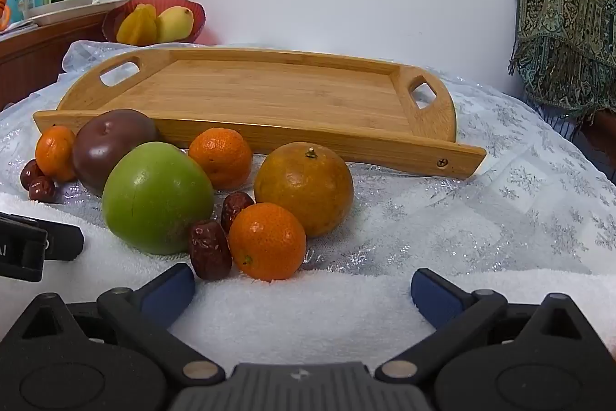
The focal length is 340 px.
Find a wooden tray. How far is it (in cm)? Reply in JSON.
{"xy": [349, 105], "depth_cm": 31.6}
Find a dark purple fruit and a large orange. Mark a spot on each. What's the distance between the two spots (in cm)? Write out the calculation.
Dark purple fruit: pixel (209, 254), depth ≈ 14.5 cm
Large orange: pixel (304, 177), depth ≈ 16.3 cm
Gap across the image ≈ 5.4 cm
Depth gap = 16.3 - 14.5 = 1.8 cm
Distance = √(gap across the image² + depth gap²) = √(5.4² + 1.8²) = 5.7 cm
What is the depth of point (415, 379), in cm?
5.4
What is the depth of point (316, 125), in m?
0.225
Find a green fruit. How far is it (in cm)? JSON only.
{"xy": [156, 192], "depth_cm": 14.4}
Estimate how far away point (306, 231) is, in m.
0.167
